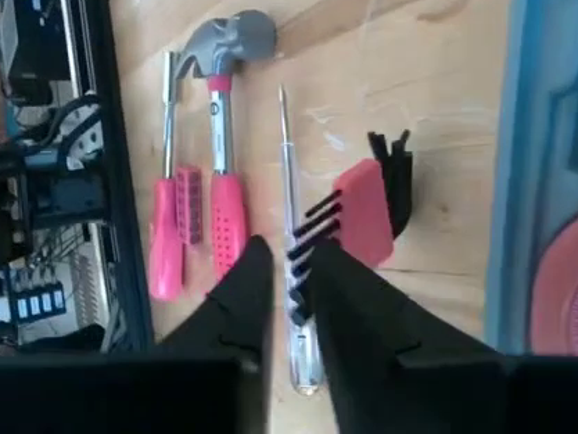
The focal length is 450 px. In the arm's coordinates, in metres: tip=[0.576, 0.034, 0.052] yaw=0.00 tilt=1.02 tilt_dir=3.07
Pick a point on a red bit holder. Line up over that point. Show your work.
Red bit holder: at (363, 217)
Where the gripper would land: (393, 232)
Offset right in the picture ≈ -0.001 m
Offset up in the picture ≈ 0.006 m
Picture right, in the arm's axes = (cos(yaw), sin(yaw)) = (cos(0.00), sin(0.00)) = (1.000, 0.000)
Picture up, in the arm's axes = (-sin(yaw), cos(yaw)) = (0.000, 1.000)
Move = offset right × picture right + offset up × picture up = -0.001 × (1.000, 0.000) + 0.006 × (0.000, 1.000) = (-0.001, 0.006) m
New position = tip + move = (0.576, 0.034) + (-0.001, 0.006) = (0.575, 0.040) m
Length of the move = √((-0.001)² + 0.006²) = 0.006 m
Lined up before moving (within 0.02 m)? 0.006 < 0.02, so yes
